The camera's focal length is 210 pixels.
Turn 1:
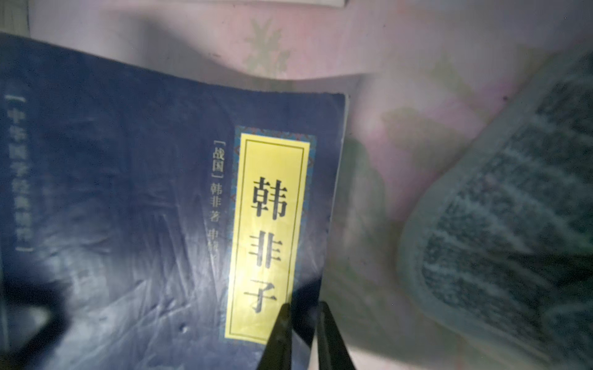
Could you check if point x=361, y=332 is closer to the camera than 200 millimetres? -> Yep
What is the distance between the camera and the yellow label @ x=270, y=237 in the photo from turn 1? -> About 90 millimetres
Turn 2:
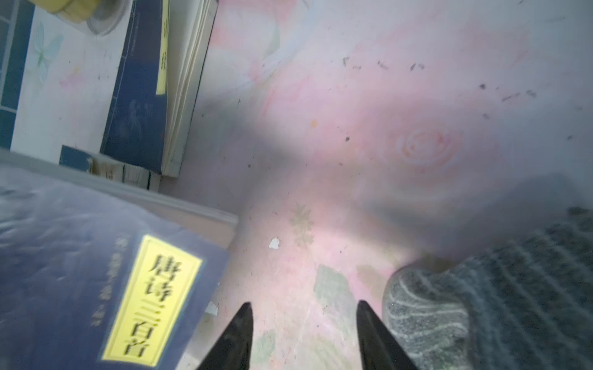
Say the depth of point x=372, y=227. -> About 160 millimetres
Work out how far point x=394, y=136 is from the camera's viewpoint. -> About 159 millimetres
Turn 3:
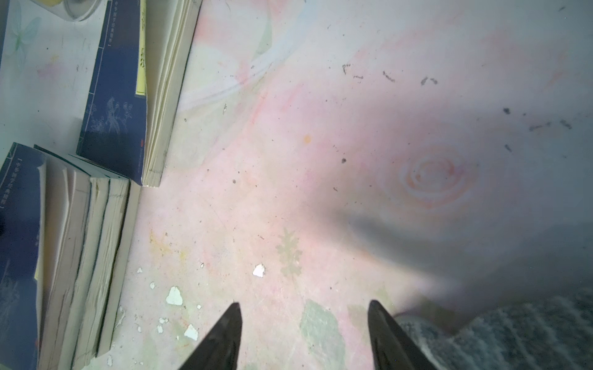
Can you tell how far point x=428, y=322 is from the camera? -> About 128 millimetres
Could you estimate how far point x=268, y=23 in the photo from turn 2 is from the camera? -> About 207 millimetres
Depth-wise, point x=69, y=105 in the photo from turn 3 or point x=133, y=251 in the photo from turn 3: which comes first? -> Point x=133, y=251 in the photo from turn 3
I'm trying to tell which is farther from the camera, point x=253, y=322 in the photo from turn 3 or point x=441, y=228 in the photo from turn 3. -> Point x=253, y=322 in the photo from turn 3
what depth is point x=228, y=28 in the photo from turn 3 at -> About 192 millimetres
